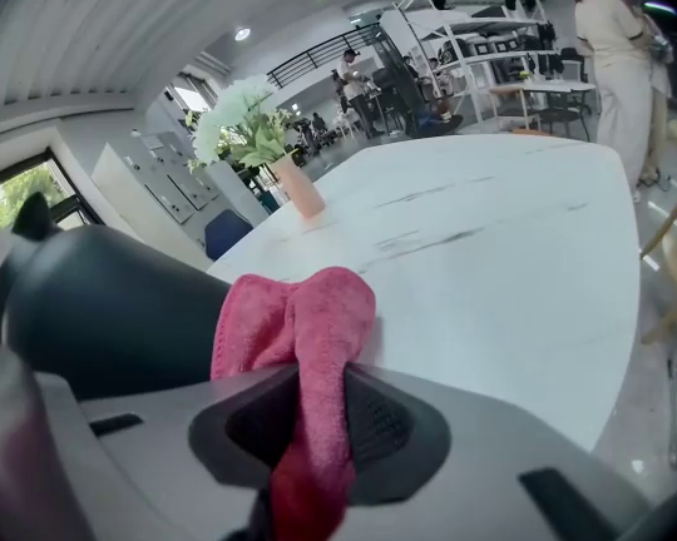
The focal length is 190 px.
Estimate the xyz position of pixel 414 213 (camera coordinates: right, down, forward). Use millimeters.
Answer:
(98, -73, 230)

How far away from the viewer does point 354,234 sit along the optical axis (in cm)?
26.0

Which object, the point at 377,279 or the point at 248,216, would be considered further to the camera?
the point at 248,216

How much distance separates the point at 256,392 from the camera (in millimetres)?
65

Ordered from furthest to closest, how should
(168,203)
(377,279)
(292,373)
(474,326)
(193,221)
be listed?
(193,221) > (168,203) > (377,279) > (474,326) > (292,373)

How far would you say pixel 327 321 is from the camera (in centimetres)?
10.6

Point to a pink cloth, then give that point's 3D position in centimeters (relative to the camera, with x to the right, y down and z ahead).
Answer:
(312, 338), at (-1.4, 3.8, 10.0)

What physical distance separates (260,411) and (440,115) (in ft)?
8.473

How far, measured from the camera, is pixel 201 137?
0.710 ft

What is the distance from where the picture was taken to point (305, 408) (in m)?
0.085

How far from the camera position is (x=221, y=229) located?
4.182 feet

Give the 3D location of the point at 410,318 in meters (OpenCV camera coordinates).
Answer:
(0.056, 0.037, 0.140)

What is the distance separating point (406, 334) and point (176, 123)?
12.511 ft

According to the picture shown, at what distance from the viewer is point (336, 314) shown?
11.0 cm

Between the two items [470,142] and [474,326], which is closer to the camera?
[474,326]

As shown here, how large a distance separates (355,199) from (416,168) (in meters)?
0.133

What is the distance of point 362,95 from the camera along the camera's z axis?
2625 millimetres

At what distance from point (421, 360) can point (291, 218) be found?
41.8 centimetres
